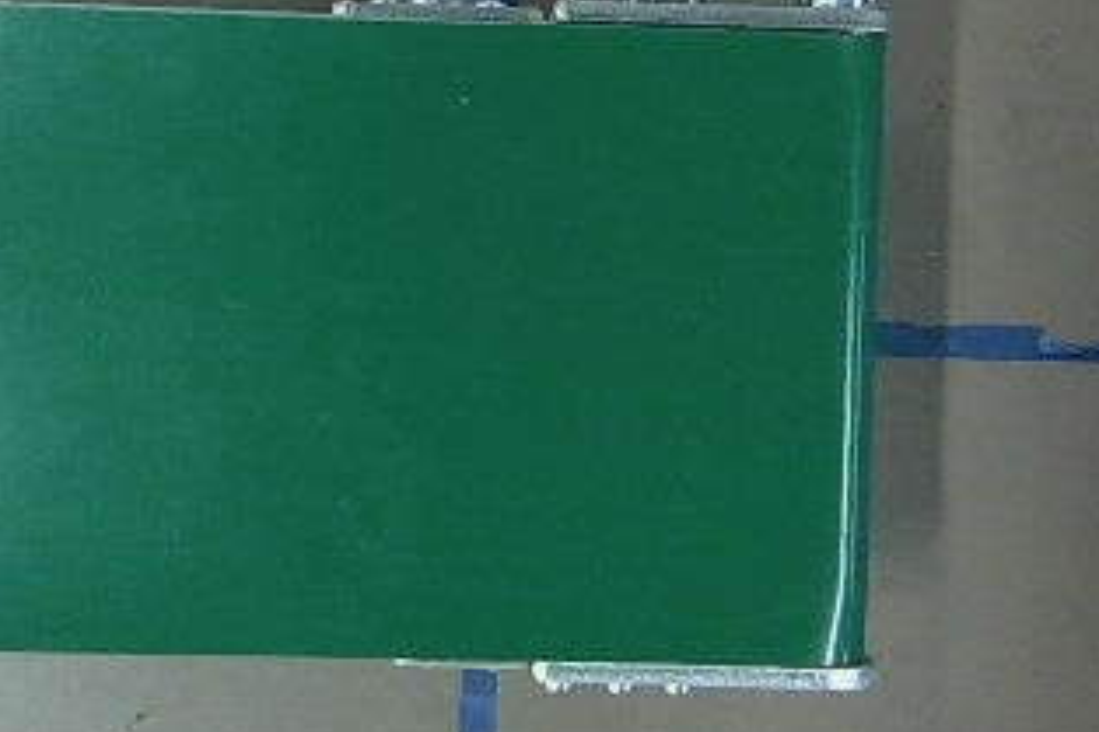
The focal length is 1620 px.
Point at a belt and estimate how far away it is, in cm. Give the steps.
Position in the image: (117, 323)
Edges: (138, 8), (138, 653)
Apparent size = 653 - 8 = 645 px
True size: about 14.9 cm
Distance = focal length * true size / apparent size = 1620 * 14.9 / 645 = 37.4 cm
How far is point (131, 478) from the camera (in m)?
0.376
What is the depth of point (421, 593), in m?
0.377
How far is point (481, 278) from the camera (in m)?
0.379
